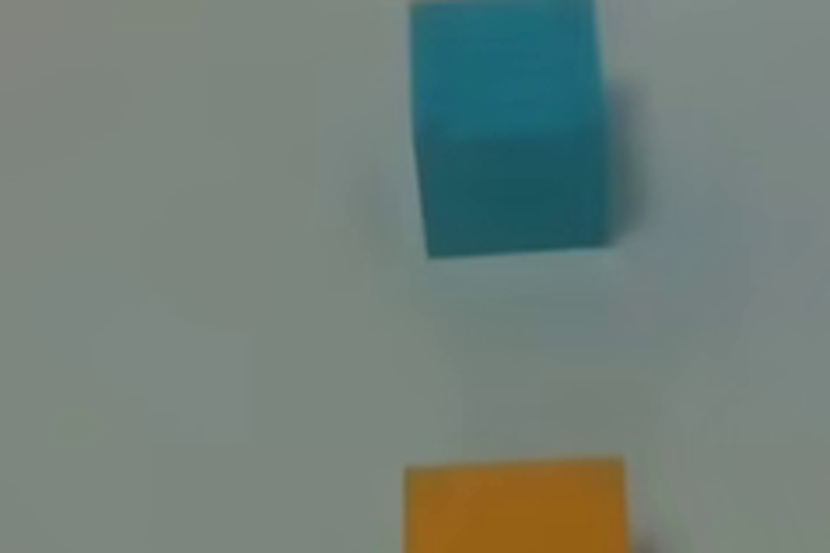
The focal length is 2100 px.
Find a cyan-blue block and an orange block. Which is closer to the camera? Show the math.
Cyan-blue block: at (509, 89), depth ~ 43.7 cm
Orange block: at (516, 547), depth ~ 37.1 cm
Depths: 37.1 < 43.7
Closer: orange block
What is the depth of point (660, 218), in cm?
46.5
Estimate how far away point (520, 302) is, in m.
0.45
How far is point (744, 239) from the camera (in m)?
0.46
